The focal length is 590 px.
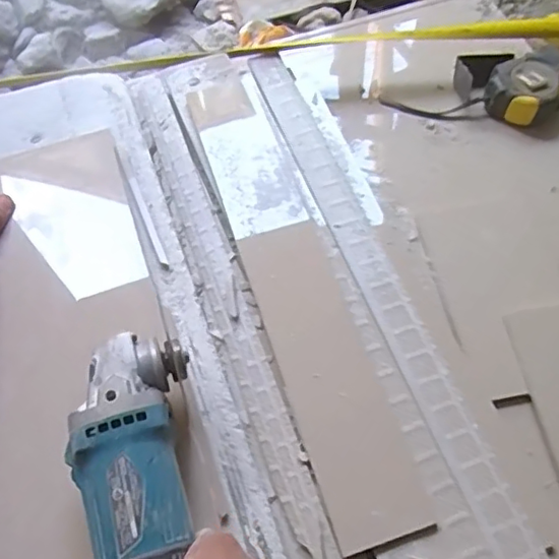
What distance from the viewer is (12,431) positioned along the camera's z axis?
46.1 centimetres

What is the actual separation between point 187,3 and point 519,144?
56.5 cm

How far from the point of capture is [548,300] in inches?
23.14

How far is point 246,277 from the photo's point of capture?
0.55 meters

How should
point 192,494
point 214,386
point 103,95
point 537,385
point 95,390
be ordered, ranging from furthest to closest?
point 103,95 → point 537,385 → point 214,386 → point 192,494 → point 95,390

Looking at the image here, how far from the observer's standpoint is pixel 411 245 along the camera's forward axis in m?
0.61

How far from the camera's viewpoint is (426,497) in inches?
18.00

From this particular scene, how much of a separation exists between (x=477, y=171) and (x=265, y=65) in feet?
0.88

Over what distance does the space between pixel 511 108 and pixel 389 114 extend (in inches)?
5.33

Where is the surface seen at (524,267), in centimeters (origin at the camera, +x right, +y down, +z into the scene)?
(25.0, -1.2, 60.6)

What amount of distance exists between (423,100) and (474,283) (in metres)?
0.24

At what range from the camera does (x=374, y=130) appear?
2.230 ft

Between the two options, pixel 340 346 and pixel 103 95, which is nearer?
pixel 340 346

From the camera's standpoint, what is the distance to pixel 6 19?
0.87 metres

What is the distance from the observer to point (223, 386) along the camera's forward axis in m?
0.49

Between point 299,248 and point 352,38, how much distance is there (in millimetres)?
318

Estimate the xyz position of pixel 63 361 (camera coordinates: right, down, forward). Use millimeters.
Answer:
(-178, 67, 491)

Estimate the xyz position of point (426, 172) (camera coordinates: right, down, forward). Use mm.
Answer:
(162, -118, 653)

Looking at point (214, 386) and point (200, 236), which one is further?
point (200, 236)

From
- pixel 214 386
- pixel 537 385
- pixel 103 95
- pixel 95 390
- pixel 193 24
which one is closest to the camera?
pixel 95 390

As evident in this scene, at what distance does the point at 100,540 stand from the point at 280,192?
0.35 m

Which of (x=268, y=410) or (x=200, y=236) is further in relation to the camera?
(x=200, y=236)

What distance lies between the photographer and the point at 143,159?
58.9cm
